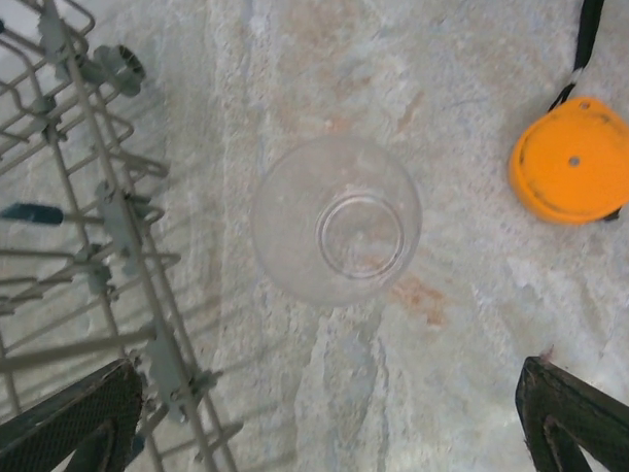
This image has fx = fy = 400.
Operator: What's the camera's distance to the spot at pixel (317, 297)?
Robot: The estimated depth of the spot at pixel (317, 297) from the camera is 24.6 centimetres.
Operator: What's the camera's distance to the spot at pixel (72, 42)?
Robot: The estimated depth of the spot at pixel (72, 42) from the camera is 21.7 centimetres.
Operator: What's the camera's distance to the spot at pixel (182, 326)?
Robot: The estimated depth of the spot at pixel (182, 326) from the camera is 26.0 centimetres.
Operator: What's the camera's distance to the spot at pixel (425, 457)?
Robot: The estimated depth of the spot at pixel (425, 457) from the camera is 22.2 centimetres.
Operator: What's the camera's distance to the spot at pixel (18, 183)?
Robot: The estimated depth of the spot at pixel (18, 183) from the camera is 32.3 centimetres.
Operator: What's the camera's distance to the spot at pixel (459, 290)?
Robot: The estimated depth of the spot at pixel (459, 290) from the camera is 22.6 centimetres.
